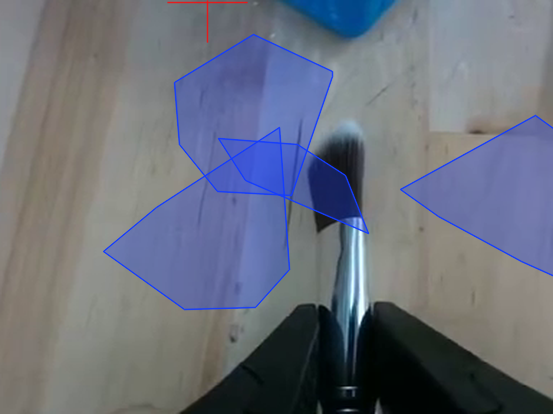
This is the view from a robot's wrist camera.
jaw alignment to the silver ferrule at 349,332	0 centimeters to the left and 1 centimeter up
